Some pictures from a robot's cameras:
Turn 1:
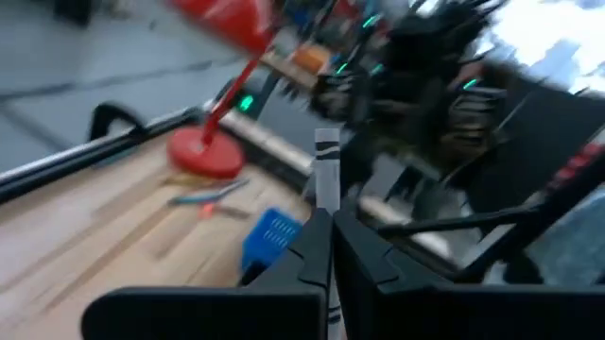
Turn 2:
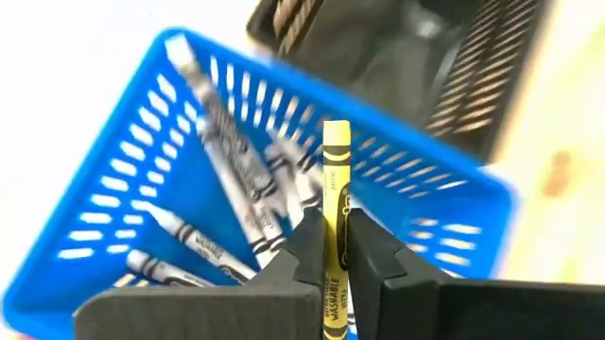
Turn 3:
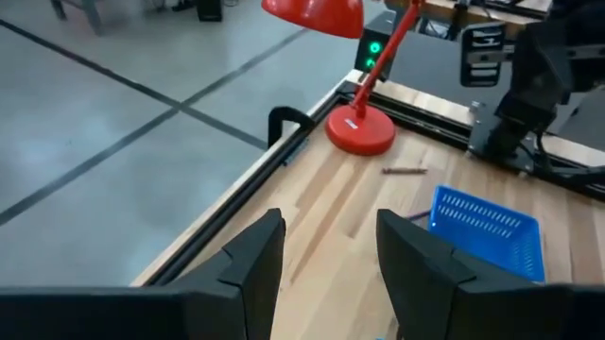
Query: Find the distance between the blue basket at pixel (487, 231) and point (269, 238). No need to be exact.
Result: Point (269, 238) lies at a distance from the blue basket at pixel (487, 231) of about 54 centimeters.
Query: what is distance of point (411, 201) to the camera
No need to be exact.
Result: In this image, the depth of point (411, 201) is roughly 55 centimeters.
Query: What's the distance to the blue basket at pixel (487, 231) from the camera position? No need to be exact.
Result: From the lens, the blue basket at pixel (487, 231) is about 51 centimeters away.
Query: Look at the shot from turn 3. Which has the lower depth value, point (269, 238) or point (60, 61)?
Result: Of point (269, 238) and point (60, 61), the one in front from the camera's view is point (269, 238).
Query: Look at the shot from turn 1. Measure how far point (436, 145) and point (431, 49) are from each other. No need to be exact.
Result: The distance separating point (436, 145) and point (431, 49) is roughly 10 centimeters.
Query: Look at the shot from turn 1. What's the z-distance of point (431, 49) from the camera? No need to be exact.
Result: From where the picture was taken, point (431, 49) is about 31 centimeters away.
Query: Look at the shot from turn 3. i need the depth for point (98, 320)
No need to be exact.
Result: The depth of point (98, 320) is 4 centimeters.
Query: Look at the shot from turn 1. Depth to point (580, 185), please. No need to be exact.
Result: The range from the camera to point (580, 185) is 55 centimeters.
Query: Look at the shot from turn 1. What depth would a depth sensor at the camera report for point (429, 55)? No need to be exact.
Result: Point (429, 55) sits 31 centimeters from the camera.
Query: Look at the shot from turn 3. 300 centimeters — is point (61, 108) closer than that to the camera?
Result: yep
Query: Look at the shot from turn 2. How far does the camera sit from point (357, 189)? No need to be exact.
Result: The estimated depth of point (357, 189) from the camera is 17 centimeters.
